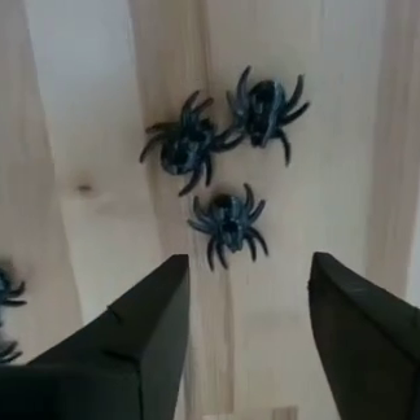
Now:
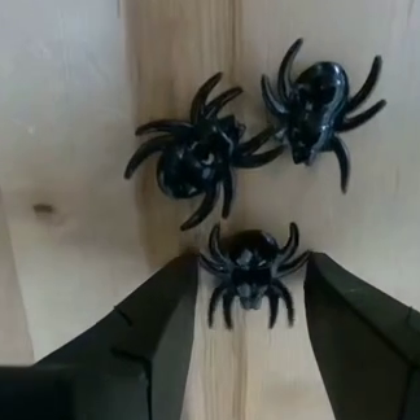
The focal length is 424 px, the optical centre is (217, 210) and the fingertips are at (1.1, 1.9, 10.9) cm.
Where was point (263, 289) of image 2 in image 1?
[240, 234]
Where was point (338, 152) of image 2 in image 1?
[282, 138]
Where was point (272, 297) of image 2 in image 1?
[249, 238]
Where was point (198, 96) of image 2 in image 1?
[185, 107]
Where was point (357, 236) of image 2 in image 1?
[301, 195]
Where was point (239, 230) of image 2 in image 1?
[216, 195]
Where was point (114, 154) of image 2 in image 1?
[131, 146]
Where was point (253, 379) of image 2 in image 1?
[239, 308]
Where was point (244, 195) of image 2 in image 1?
[219, 169]
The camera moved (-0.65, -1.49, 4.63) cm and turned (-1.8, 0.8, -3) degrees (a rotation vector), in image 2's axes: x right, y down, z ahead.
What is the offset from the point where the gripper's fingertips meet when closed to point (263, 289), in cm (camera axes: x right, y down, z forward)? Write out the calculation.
Same point in image 1: (240, 234)
Lens distortion: small
Without the rotation = (240, 234) rotated by (1.8, -0.8, 3) degrees = (233, 222)
Disparity in y = 222 − 289 = -67 px
Pixels from centre = 222 − 210 = 12 px
Depth = (focal length × move down − pixels from centre × move ahead) ÷ disparity = (424 × (-1.49) − 12 × 4.63) ÷ (-67) = (-631.76 − 55.56) ÷ (-67) = -687.32 ÷ (-67) = 10.3 cm
Right of the camera = (x − centre x) × depth ÷ focal length = (263 − 217) × 10.3 ÷ 424 = 1.1 cm
Down from the camera = (y − centre y) × depth ÷ focal length = (289 − 210) × 10.3 ÷ 424 = 1.9 cm
Offset = (right, down, depth) − fingertips = (1.1, 1.9, 10.3) − (1.1, 1.9, 10.9) = (0.0, 0.0, -0.6) cm
Between the fingers? yes
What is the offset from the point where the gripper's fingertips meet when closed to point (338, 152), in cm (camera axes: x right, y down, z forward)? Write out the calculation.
Same point in image 1: (282, 138)
Lens distortion: small
Without the rotation = (282, 138) rotated by (1.8, -0.8, 3) degrees = (280, 128)
Disparity in x = 280 − 338 = -58 px
Pixels from centre = 280 − 217 = 63 px
Depth = (focal length × move right − pixels from centre × move ahead) ÷ disparity = (424 × (-0.65) − 63 × 4.63) ÷ (-58) = (-275.6 − 291.69) ÷ (-58) = -567.29 ÷ (-58) = 9.8 cm
Right of the camera = (x − centre x) × depth ÷ focal length = (338 − 217) × 9.8 ÷ 424 = 2.8 cm
Down from the camera = (y − centre y) × depth ÷ focal length = (152 − 210) × 9.8 ÷ 424 = -1.3 cm
Offset = (right, down, depth) − fingertips = (2.8, -1.3, 9.8) − (1.1, 1.9, 10.9) = (1.7, -3.2, -1.1) cm
Between the fingers? no
